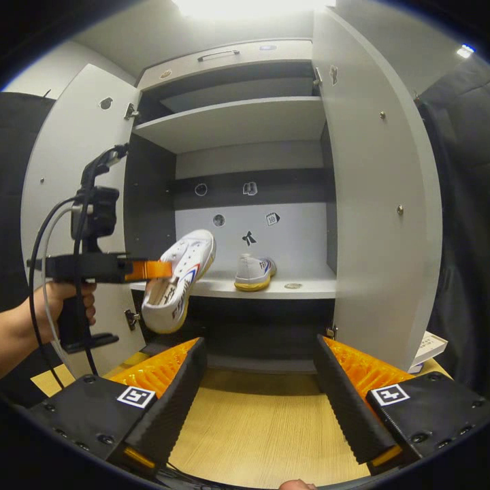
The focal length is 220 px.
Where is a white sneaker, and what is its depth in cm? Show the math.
Position in the image: (256, 267)
Endpoints: (237, 270), (271, 277)
Apparent size = sqrt((271 - 237)^2 + (277 - 270)^2) = 35 px
Actual size: about 6.5 cm
Distance = focal length * actual size / apparent size = 220 * 6.5 / 35 = 40.9 cm
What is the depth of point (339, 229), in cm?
34.4
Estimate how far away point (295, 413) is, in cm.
37.2
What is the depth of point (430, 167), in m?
0.101
